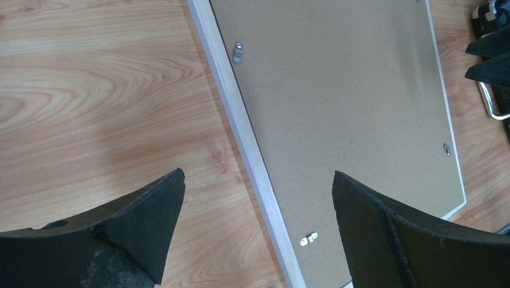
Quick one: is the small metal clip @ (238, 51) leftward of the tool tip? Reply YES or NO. YES.
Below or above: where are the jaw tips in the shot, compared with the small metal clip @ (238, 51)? Below.
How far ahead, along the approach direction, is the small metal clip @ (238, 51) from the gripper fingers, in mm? About 169 millimeters.
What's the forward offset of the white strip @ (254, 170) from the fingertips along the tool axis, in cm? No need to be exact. About 7 centimeters.
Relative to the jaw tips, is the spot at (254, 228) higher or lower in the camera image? Lower.
